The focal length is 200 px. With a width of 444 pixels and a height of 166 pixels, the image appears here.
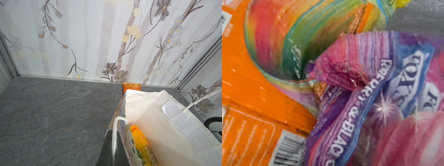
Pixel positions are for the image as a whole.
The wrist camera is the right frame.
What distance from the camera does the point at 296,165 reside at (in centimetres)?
8.3

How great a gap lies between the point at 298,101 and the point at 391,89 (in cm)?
4.0

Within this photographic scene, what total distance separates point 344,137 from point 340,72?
25 millimetres

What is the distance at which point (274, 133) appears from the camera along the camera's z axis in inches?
3.17

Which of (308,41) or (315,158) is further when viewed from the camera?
(308,41)

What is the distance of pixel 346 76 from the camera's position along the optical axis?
0.273ft

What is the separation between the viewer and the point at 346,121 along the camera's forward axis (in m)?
0.073

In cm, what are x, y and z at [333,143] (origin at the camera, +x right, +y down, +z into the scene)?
(0.0, 2.1, 7.2)

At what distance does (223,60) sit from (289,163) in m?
0.049

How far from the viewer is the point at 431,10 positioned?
181 mm

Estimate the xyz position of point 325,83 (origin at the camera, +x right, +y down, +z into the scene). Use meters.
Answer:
(-0.003, 0.000, 0.086)

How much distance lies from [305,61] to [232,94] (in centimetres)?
3.4

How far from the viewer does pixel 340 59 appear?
0.081m

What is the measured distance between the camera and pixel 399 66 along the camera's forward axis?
0.266ft

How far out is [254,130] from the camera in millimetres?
79

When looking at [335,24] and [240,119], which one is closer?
[240,119]

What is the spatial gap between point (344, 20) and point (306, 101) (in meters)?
0.042

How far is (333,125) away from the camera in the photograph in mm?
75

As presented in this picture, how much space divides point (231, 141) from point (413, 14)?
0.169m

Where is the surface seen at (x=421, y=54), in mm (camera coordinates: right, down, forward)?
(37, -11, 84)
